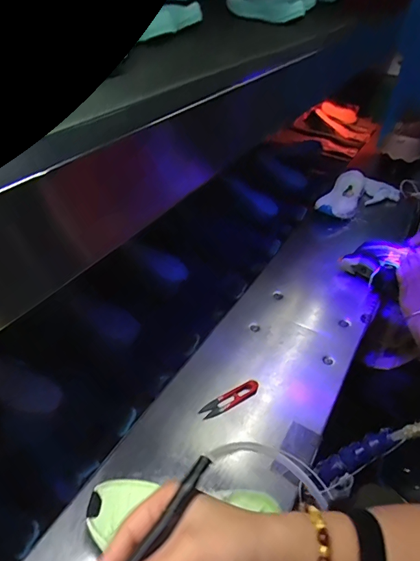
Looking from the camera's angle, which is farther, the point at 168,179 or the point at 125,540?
the point at 168,179

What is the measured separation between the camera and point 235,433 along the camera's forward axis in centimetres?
58.4

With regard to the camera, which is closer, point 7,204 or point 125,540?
point 125,540

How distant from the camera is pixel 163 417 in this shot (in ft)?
2.004

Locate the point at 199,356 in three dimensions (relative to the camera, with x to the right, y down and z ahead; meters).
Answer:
(-0.018, 0.130, 0.693)

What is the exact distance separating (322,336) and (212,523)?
21.60 inches

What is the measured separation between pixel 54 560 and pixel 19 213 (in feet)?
1.651

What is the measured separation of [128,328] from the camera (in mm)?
762

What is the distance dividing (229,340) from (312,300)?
23.9cm

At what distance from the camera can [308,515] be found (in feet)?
0.934

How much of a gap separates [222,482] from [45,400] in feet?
0.995

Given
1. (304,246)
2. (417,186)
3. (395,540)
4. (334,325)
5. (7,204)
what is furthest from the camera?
(417,186)

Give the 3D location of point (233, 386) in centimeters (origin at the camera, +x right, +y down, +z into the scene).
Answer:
(3.7, 16.9, 64.9)

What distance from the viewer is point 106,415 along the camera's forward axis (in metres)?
0.646

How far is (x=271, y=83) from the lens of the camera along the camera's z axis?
3.830ft

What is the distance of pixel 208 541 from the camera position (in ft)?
0.791

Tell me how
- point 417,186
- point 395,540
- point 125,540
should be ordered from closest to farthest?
point 125,540
point 395,540
point 417,186

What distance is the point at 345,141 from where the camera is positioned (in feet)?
5.609

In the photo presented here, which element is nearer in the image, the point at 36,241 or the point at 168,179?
the point at 36,241

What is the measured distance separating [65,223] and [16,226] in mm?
383

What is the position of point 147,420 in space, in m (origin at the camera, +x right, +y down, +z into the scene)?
(-0.093, 0.209, 0.608)

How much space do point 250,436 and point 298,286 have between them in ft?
1.295

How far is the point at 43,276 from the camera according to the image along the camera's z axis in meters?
0.715
